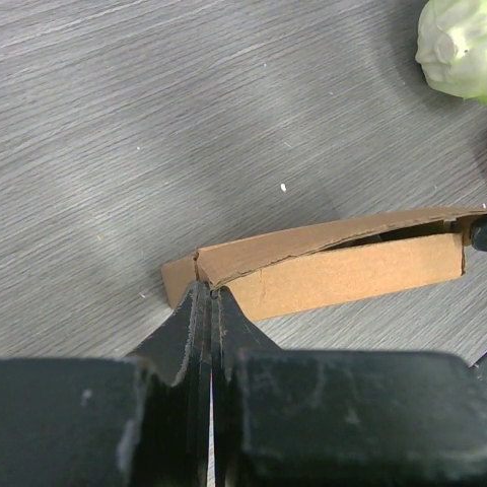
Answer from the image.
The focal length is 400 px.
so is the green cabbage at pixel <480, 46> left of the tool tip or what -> Nope.
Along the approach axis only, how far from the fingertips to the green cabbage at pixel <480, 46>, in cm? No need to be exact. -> 18
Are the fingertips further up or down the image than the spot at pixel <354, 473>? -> Up.
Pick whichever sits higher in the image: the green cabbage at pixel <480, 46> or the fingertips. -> The green cabbage at pixel <480, 46>.
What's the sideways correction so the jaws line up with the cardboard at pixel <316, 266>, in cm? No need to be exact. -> right 4
